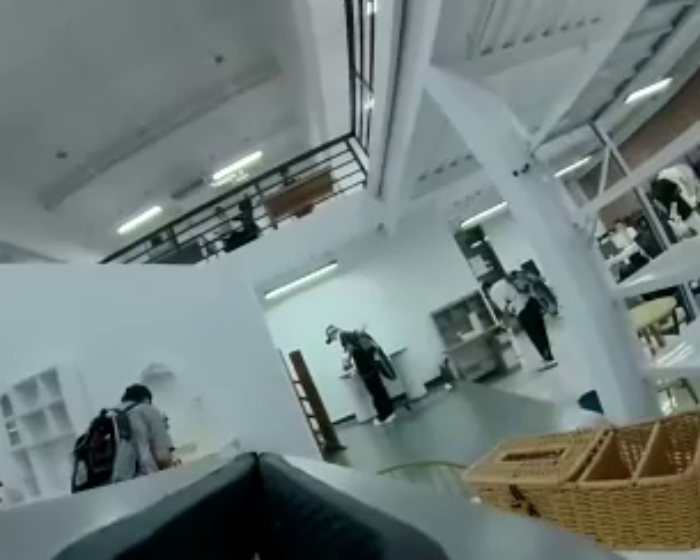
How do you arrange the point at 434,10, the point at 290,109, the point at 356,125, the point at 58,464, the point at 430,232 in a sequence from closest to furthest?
the point at 434,10, the point at 58,464, the point at 356,125, the point at 430,232, the point at 290,109

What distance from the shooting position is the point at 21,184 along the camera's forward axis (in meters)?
4.530

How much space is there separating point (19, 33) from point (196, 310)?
448.1 cm

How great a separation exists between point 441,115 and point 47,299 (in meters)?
4.081

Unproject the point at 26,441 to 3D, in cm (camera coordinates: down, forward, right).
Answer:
(155.8, 213.6, -293.0)

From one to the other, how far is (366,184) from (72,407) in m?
4.102

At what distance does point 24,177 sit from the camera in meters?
4.465

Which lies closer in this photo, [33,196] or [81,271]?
[81,271]

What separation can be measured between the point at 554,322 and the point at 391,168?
3.980 m

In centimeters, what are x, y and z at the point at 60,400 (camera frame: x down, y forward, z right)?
(109.5, 226.9, -250.2)

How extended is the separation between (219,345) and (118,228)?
6.596m

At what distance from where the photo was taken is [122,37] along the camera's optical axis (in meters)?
3.616

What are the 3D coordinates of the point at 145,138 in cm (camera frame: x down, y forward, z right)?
(-273.2, 547.4, -370.8)

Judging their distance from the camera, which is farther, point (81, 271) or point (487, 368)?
point (487, 368)

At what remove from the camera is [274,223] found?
4.559m

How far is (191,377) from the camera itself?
256.0 cm

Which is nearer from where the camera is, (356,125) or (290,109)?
(356,125)

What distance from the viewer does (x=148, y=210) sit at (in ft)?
22.878

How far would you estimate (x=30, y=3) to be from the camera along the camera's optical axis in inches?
93.59

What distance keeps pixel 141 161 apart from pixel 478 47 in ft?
20.331

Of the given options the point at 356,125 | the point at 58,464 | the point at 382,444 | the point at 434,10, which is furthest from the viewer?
the point at 356,125

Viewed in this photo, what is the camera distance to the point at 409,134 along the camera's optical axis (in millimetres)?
2800

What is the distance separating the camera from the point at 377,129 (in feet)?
10.223
